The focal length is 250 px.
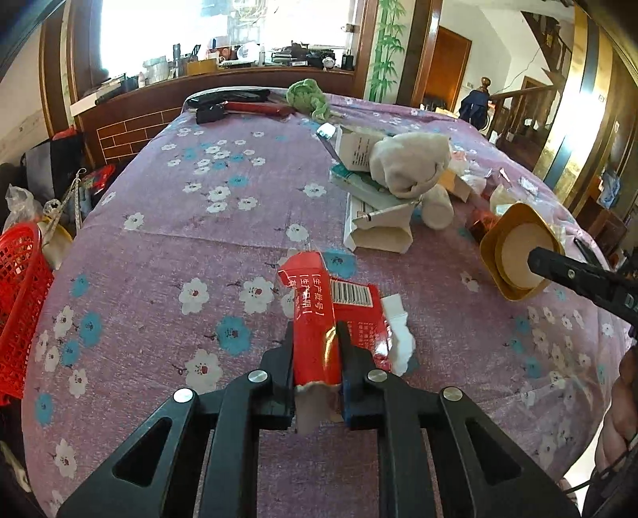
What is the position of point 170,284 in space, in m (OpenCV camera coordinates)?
(-0.102, 0.013, 0.148)

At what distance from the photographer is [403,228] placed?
0.185m

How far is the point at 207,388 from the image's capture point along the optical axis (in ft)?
0.358

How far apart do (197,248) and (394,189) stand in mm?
155

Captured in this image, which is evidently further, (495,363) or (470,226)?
(470,226)

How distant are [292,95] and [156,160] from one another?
319 millimetres

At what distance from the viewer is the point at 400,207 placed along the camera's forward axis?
0.173 m

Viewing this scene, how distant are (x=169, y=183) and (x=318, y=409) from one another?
266 mm

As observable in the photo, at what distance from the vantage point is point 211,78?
0.574 metres

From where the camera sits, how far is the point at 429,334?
0.144m

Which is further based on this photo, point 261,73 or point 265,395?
point 261,73

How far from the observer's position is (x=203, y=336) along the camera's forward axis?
129mm

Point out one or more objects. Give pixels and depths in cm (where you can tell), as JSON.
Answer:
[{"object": "red basket", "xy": [20, 302]}, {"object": "purple flowered worktop", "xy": [191, 222], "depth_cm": 19.0}, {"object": "torn red carton", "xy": [330, 314], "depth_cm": 10.4}]

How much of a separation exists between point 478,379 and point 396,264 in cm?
10.6

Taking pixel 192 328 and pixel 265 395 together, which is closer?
pixel 265 395

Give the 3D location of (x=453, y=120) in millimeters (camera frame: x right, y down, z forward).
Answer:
(437, -464, 594)

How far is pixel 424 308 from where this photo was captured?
0.516ft

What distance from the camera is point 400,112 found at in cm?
56.3
